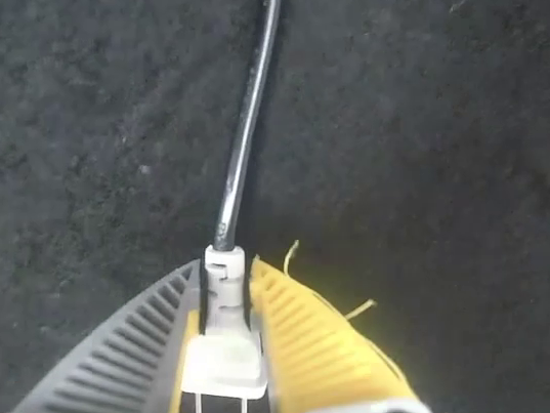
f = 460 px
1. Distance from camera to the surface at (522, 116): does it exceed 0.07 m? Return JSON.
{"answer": true}
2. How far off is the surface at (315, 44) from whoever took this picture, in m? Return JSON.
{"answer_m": 0.104}
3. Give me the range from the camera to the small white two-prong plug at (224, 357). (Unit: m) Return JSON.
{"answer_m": 0.122}
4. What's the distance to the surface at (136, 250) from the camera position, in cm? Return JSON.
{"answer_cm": 12.0}
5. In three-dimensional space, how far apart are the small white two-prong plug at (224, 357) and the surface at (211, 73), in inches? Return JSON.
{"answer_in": 2.8}
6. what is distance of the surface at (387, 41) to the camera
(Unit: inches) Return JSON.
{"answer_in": 4.1}
